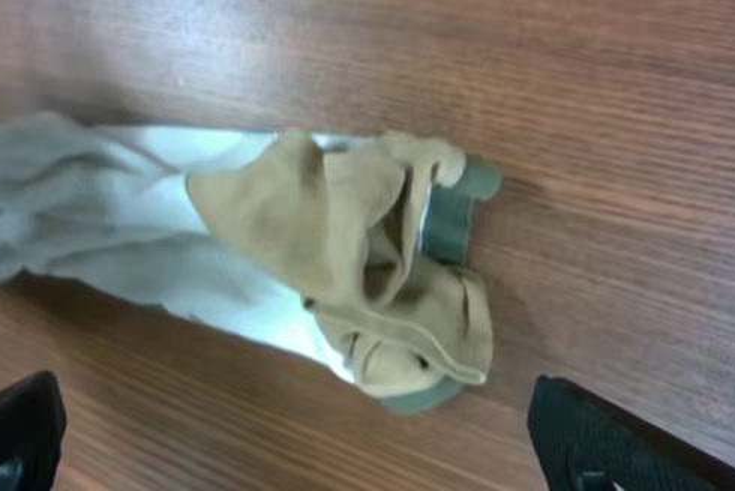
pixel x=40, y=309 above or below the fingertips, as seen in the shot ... above
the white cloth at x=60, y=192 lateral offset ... left 11.8 centimetres
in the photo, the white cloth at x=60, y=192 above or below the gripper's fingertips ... above
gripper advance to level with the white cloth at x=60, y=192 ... 14.2 centimetres
